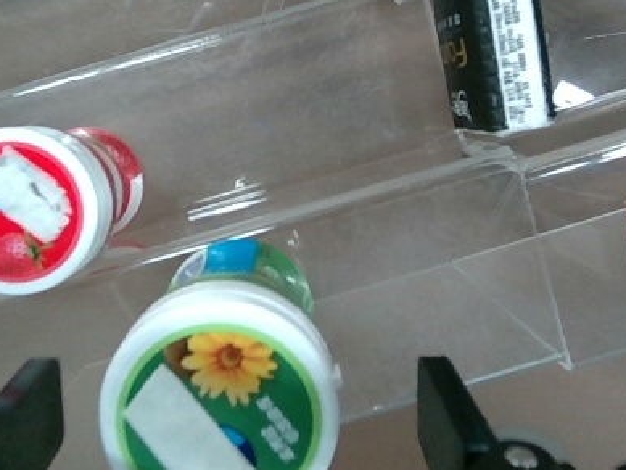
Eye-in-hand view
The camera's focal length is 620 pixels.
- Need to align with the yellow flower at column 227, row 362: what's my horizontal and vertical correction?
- 0.1 in left and 0.4 in up
